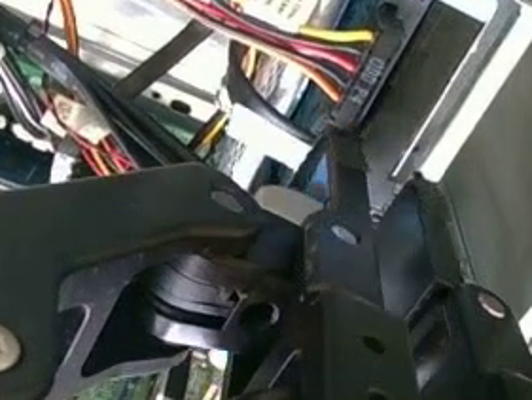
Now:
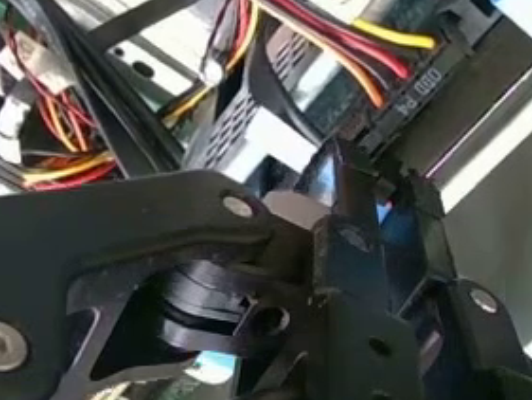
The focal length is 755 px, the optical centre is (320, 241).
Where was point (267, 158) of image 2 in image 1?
[266, 159]
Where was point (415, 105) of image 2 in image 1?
[367, 93]
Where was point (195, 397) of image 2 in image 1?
out of view
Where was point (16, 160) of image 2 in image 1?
hidden
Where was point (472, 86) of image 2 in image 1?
[426, 66]
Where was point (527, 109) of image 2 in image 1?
[483, 77]
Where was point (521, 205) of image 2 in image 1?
out of view
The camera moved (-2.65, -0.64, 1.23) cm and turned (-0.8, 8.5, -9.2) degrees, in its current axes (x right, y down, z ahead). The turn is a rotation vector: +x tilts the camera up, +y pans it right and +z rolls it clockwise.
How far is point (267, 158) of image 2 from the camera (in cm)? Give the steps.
Match in image 1: (266, 159)
Lens distortion: small
Corrected for the turn = (266, 159) rotated by (0.8, -8.5, 9.2) degrees = (167, 130)
Shift in x = 167 - 267 = -100 px
Pixels from centre = 167 - 320 = -153 px
Depth = (focal length * move right - pixels from centre * move ahead) / shift = (755 * (-2.65) - (-153) * 1.23) / (-100) = (-2000.75 - (-188.19)) / (-100) = -1812.56 / (-100) = 18.1 cm
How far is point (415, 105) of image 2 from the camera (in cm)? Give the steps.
Match in image 1: (367, 93)
Lens distortion: small
Corrected for the turn = (367, 93) rotated by (0.8, -8.5, 9.2) degrees = (279, 83)
Shift in x = 279 - 415 = -136 px
Pixels from centre = 279 - 320 = -41 px
Depth = (focal length * move right - pixels from centre * move ahead) / shift = (755 * (-2.65) - (-41) * 1.23) / (-136) = (-2000.75 - (-50.43)) / (-136) = -1950.32 / (-136) = 14.3 cm
